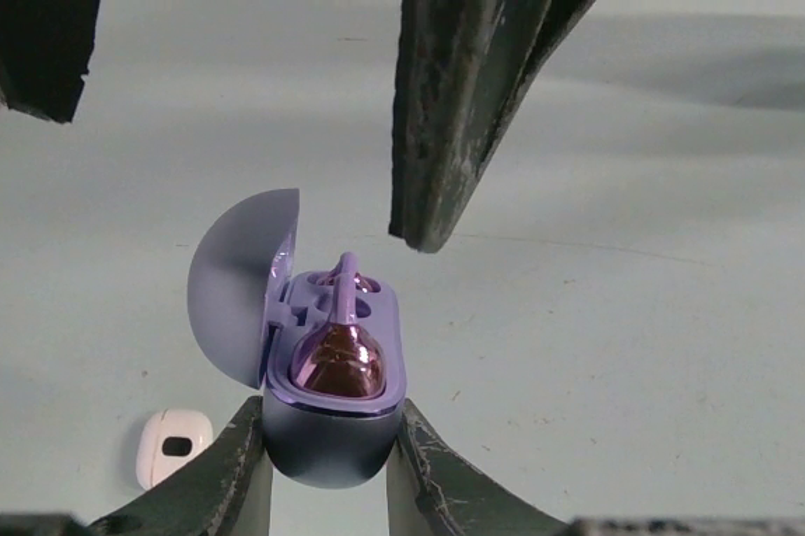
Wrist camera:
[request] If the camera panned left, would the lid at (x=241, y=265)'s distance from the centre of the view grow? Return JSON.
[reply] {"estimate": "no"}
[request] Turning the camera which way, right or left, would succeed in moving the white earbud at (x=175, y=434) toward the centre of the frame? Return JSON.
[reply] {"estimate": "left"}
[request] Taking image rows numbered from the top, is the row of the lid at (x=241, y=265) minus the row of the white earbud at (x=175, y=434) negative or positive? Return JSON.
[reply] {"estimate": "negative"}
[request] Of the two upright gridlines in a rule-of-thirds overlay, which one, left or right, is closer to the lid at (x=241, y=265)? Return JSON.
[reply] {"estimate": "left"}
